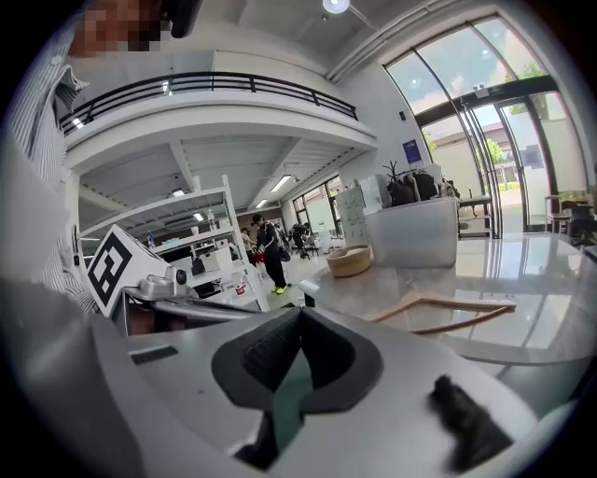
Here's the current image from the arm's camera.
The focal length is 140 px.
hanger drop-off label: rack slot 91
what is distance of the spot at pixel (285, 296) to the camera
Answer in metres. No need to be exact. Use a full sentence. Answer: By my estimate, the spot at pixel (285, 296) is 2.7 m from the camera.
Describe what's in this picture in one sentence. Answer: A fisheye view over a gripper shows a glossy white surface with a wooden hanger and a round woven basket, in a bright two-level room with shelves, big windows and people in the background.
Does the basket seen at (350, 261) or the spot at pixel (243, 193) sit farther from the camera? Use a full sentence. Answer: Comparing the basket seen at (350, 261) with the spot at pixel (243, 193), the object at greater depth is the spot at pixel (243, 193).
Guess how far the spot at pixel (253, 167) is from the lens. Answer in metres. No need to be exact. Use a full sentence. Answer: The estimated depth of the spot at pixel (253, 167) from the camera is 3.2 m.
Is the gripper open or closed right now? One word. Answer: Open
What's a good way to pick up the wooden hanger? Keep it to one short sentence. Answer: Pinch one of its wooden bars from above and lift gently so it doesn't scrape the surface.
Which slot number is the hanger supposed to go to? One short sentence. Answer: The hanger should go to rack slot 91.
